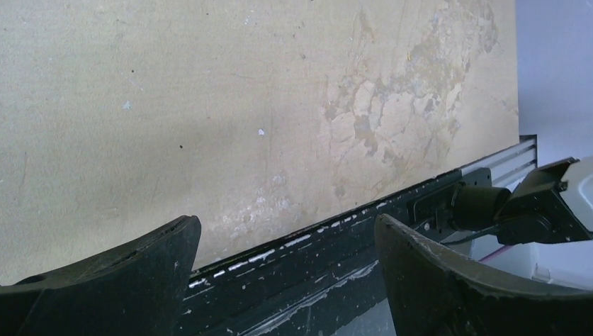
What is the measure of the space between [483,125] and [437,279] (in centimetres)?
48.7

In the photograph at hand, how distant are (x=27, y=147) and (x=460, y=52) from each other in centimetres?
49.2

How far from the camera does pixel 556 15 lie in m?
0.507

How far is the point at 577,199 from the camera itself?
0.287 metres

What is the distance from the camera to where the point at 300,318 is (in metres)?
0.290

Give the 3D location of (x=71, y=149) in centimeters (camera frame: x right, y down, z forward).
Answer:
(-14.2, -1.2, 19.3)

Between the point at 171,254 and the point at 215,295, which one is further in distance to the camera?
the point at 215,295

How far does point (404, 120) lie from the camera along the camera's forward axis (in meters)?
0.371

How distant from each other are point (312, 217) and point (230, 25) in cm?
18.5

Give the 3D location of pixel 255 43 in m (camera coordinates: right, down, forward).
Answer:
(-0.035, -0.105, 0.258)

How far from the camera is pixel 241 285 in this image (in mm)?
258

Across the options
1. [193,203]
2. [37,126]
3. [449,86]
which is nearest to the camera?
[37,126]

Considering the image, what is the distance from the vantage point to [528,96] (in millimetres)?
563

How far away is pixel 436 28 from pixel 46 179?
0.441 meters

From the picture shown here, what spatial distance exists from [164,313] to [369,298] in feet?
0.921

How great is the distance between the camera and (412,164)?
384 millimetres

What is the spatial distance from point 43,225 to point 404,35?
38.8 centimetres

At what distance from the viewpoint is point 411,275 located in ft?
0.328

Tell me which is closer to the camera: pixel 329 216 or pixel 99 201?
pixel 99 201

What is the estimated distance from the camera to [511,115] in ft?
1.762

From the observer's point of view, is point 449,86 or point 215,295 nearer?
point 215,295

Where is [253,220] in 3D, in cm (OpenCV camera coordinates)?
(-3.7, 4.5, 26.5)

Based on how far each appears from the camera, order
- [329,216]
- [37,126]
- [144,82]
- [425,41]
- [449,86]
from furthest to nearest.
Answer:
[449,86], [425,41], [329,216], [144,82], [37,126]
